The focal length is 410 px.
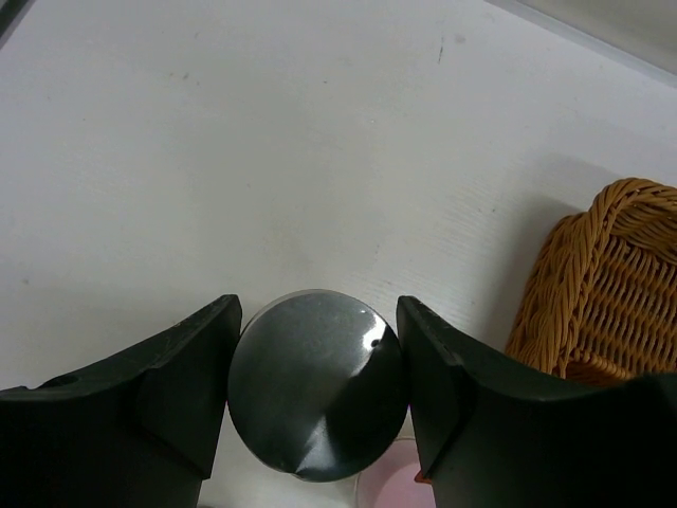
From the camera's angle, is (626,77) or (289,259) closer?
(289,259)

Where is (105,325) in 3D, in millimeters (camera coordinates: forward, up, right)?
(263, -42, -145)

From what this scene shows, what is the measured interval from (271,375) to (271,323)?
16 mm

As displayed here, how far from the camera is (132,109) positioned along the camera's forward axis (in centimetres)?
29.2

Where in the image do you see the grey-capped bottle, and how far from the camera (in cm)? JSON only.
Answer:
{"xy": [318, 397], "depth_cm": 12.0}

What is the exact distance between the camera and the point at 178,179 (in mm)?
286

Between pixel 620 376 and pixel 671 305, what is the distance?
0.072m

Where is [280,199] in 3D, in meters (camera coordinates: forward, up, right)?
(0.291, 0.043, -0.035)

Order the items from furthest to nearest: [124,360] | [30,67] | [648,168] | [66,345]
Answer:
[648,168] → [30,67] → [66,345] → [124,360]

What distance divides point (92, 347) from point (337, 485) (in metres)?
0.179

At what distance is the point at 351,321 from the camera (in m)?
0.129

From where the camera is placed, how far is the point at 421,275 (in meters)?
0.292

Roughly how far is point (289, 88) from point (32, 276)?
218 mm

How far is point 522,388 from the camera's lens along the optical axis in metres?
0.064

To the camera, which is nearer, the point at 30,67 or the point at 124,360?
the point at 124,360

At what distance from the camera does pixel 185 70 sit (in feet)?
0.991

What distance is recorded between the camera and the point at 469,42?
13.12 inches

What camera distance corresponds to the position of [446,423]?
0.281ft
